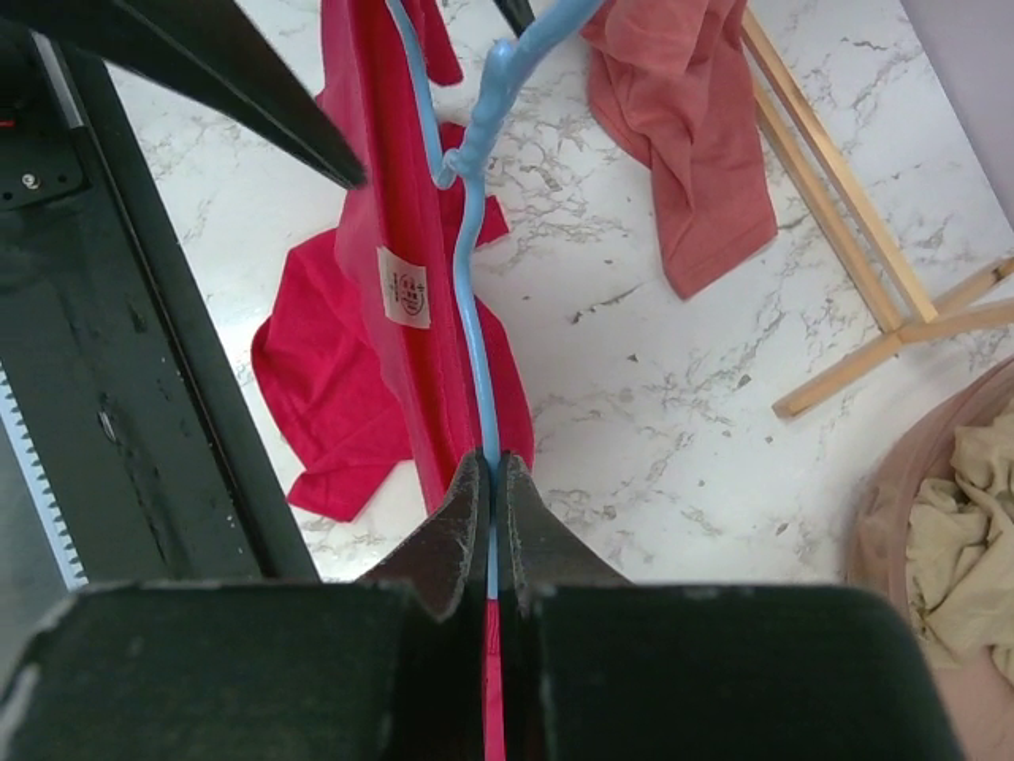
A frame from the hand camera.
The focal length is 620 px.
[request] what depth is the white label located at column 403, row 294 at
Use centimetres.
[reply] about 21.4 centimetres
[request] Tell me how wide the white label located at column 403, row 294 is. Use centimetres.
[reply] about 1.6 centimetres
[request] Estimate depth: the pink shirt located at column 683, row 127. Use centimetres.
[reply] about 51.8 centimetres
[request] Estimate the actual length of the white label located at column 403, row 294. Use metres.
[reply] about 0.023 metres
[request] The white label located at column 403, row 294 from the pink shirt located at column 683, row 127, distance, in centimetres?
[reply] about 40.1 centimetres
